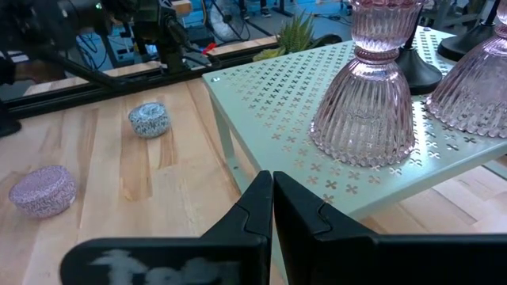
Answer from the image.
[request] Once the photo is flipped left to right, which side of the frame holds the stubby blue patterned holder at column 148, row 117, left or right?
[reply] Right.
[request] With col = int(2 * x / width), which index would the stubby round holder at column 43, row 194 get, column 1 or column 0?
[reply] Column 0.
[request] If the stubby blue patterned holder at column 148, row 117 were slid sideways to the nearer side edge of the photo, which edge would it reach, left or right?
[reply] Left.
